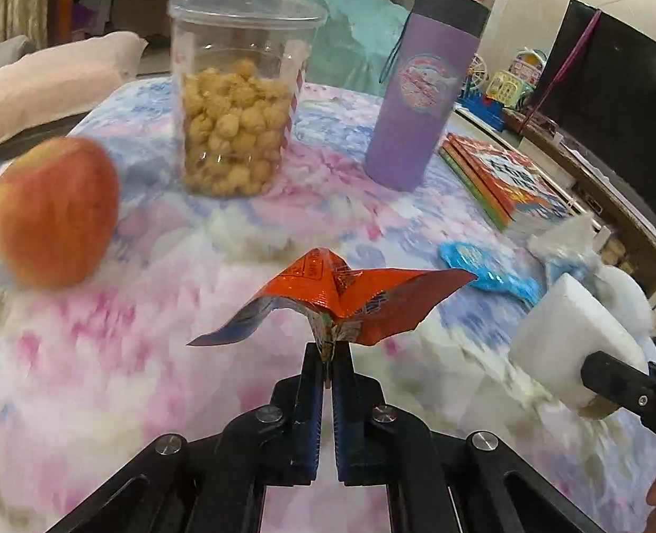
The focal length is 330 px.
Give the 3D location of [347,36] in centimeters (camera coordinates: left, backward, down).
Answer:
(-10.9, -145.0, -124.6)

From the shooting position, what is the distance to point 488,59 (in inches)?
59.20

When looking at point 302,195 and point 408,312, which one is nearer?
point 408,312

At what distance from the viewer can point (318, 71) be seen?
1641mm

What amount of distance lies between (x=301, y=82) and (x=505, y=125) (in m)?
1.554

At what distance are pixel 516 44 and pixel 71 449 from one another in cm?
222.1

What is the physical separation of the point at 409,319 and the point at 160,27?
3.675 m

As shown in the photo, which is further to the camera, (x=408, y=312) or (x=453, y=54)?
(x=453, y=54)

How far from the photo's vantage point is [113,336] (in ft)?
0.444

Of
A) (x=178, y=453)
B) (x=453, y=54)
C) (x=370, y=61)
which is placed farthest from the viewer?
(x=370, y=61)

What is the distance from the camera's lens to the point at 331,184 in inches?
10.79

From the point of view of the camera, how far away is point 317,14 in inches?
6.52

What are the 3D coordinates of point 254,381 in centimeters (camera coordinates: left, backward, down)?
(3.4, -14.2, 5.3)

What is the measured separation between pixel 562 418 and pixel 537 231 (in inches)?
8.15

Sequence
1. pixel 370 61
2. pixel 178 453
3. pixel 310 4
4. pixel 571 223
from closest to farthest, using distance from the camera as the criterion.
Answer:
pixel 178 453 < pixel 310 4 < pixel 571 223 < pixel 370 61

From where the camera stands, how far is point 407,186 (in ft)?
0.973

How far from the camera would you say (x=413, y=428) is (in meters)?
0.070

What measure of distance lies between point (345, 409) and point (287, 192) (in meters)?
0.201

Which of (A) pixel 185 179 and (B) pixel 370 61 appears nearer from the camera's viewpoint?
(A) pixel 185 179

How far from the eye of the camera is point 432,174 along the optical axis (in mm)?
340

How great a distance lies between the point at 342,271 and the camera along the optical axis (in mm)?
103

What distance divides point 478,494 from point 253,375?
0.115 m

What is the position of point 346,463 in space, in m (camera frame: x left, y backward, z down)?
(-0.004, -0.064, 0.044)
